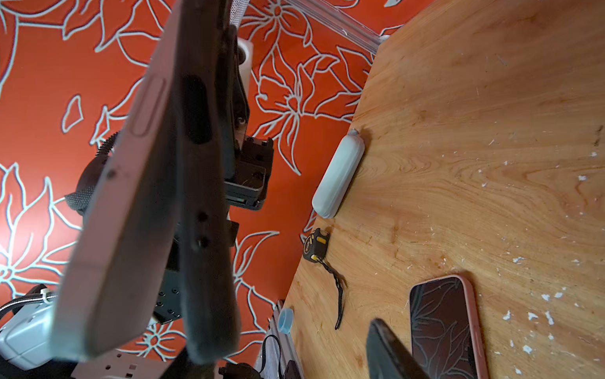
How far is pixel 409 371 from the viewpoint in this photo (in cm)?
7.1

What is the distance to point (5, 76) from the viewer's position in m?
0.555

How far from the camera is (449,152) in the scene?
13.71 inches

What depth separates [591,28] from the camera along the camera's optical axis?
0.796 ft

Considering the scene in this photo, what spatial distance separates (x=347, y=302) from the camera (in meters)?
0.445

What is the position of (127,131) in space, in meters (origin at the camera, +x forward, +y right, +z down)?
(0.060, -0.041, -0.013)

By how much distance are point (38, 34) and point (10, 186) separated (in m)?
0.326

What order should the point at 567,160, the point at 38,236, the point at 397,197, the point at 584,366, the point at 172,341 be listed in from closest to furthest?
1. the point at 584,366
2. the point at 567,160
3. the point at 397,197
4. the point at 38,236
5. the point at 172,341

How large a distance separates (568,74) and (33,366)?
629mm

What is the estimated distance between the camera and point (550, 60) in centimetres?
26.7

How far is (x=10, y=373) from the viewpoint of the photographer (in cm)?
29.2

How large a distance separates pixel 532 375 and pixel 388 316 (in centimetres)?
16.3

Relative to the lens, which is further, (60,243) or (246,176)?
(60,243)

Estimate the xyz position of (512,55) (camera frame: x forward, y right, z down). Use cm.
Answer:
(31.0, 24.1, -14.4)

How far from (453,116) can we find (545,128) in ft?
0.404

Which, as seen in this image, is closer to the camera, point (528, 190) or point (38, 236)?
point (528, 190)

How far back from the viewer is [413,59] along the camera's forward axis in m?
0.520

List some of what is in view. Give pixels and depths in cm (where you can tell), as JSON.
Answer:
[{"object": "dark phone case", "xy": [204, 214]}, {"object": "small tape measure", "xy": [315, 244], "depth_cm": 57.4}]
